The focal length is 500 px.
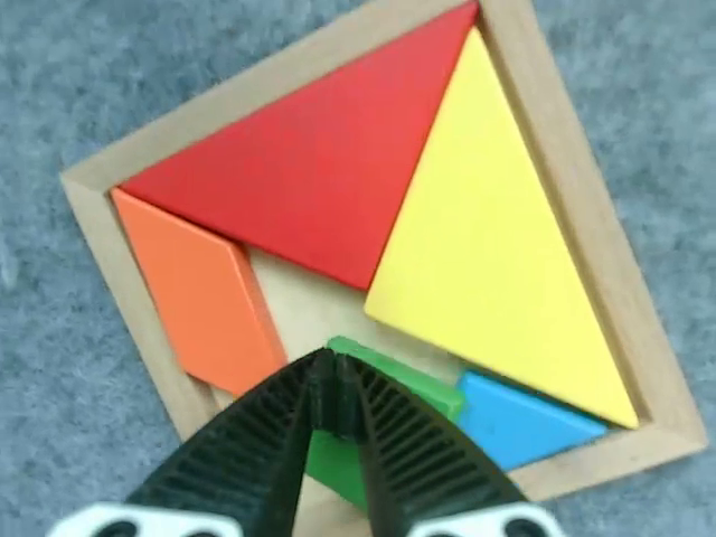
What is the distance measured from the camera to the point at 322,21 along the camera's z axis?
0.12 m

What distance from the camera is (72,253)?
0.14 meters

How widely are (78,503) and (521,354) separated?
5.35 inches

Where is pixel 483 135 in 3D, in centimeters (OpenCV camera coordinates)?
(2.5, -3.0, 11.3)

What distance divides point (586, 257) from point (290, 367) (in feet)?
0.23

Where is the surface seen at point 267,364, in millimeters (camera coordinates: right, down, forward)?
(-26, 24, 128)

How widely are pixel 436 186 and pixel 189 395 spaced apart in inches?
3.32

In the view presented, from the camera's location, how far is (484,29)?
112 mm

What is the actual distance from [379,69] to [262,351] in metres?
0.07

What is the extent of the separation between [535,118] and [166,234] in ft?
0.30

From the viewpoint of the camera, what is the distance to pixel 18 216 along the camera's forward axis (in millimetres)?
141

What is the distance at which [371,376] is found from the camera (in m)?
0.12

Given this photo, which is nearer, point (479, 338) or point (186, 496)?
point (186, 496)

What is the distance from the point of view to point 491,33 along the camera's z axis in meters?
0.11

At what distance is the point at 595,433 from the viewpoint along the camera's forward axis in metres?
0.12

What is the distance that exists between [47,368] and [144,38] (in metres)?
0.10

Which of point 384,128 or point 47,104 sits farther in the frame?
point 47,104

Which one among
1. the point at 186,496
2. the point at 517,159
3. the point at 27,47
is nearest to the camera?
the point at 186,496

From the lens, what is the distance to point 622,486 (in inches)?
5.00

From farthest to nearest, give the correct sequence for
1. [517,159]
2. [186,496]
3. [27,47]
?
[27,47] → [517,159] → [186,496]

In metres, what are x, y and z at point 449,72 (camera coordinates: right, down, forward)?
(0.017, -0.043, 0.112)

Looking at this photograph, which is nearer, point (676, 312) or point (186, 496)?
point (186, 496)

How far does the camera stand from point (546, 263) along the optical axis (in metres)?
0.11
